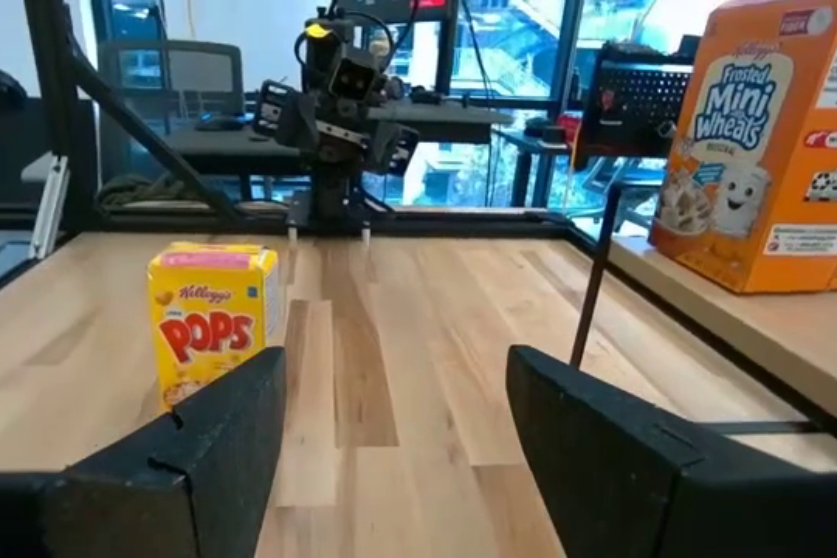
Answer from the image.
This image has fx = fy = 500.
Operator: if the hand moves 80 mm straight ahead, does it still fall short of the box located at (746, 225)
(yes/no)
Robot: yes
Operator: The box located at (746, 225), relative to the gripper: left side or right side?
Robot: right
